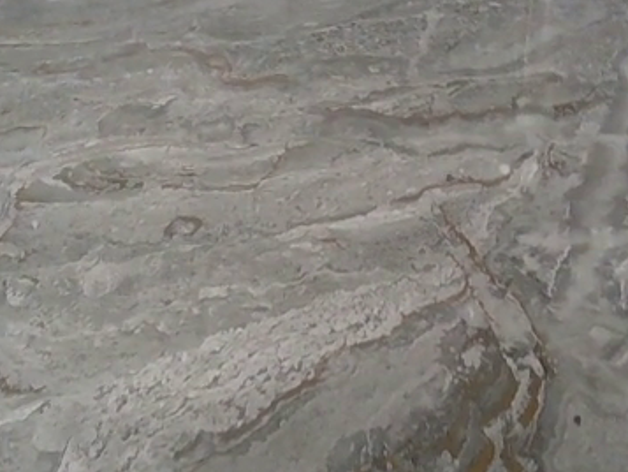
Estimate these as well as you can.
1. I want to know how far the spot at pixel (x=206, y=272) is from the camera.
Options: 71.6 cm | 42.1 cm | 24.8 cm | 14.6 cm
24.8 cm
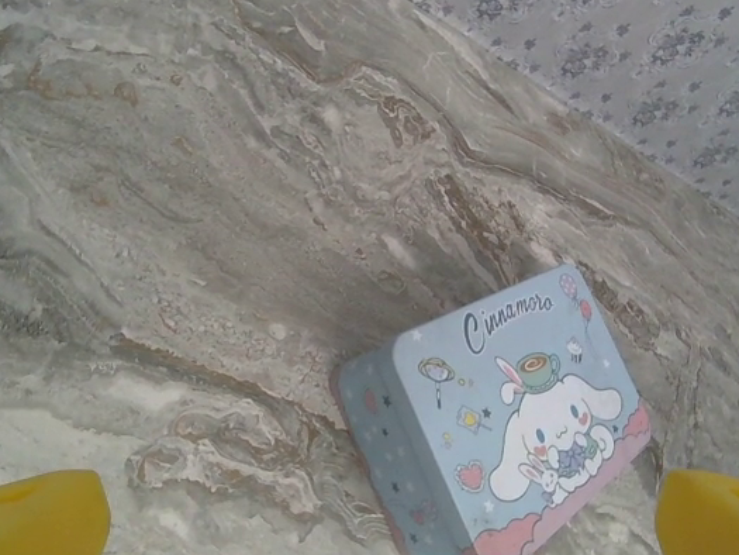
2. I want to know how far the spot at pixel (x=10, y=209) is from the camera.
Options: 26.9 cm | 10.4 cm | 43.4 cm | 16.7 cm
26.9 cm
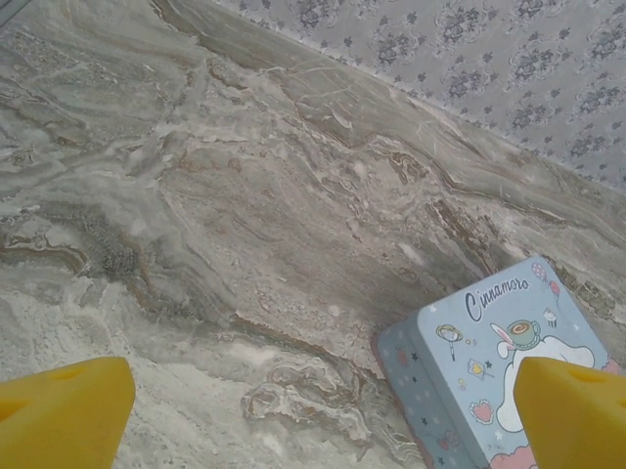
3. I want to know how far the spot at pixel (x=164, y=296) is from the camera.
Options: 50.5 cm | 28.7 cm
28.7 cm
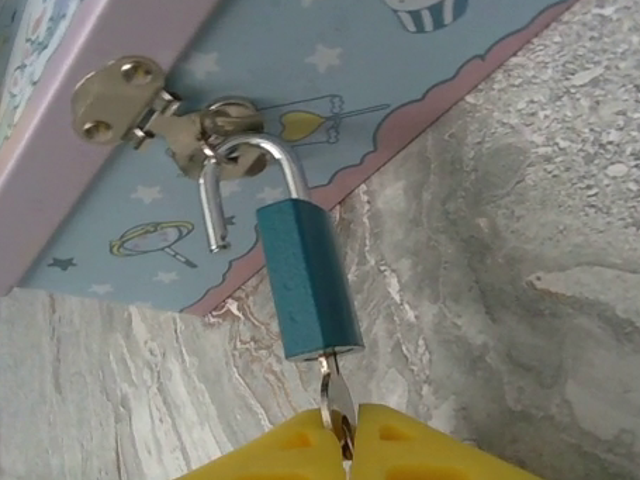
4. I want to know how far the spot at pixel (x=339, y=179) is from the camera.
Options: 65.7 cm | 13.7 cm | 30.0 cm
13.7 cm
